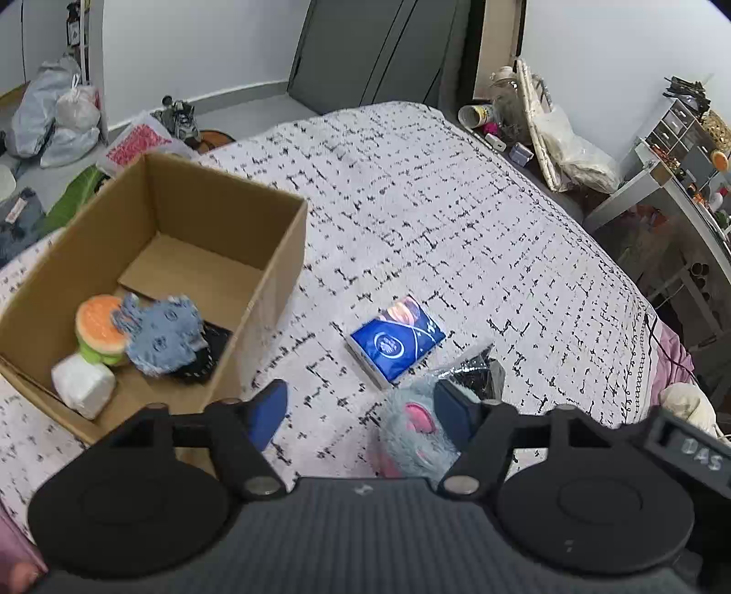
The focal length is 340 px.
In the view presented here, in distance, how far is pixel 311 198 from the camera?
373 millimetres

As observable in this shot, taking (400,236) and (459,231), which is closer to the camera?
(400,236)

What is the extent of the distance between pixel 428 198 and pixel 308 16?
1388 millimetres

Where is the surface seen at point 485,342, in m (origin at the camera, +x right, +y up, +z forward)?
(0.122, -0.037, 0.320)

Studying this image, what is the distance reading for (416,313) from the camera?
11.41 inches

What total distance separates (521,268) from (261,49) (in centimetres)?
142.2

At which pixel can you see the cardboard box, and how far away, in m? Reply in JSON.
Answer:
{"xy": [279, 256], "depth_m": 0.194}

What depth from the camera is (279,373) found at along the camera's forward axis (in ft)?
0.840

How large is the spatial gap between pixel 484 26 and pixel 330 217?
67.0cm

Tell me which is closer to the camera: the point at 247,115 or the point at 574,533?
the point at 574,533

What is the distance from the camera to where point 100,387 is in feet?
0.574

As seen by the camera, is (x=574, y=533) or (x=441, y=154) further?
(x=441, y=154)

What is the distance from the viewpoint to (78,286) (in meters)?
0.187

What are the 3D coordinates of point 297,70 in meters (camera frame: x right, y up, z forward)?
(-0.313, 1.130, 1.332)

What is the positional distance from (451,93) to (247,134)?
2.739 feet

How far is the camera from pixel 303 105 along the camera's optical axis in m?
1.411

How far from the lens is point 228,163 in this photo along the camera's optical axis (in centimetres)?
35.2

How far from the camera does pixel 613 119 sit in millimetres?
693
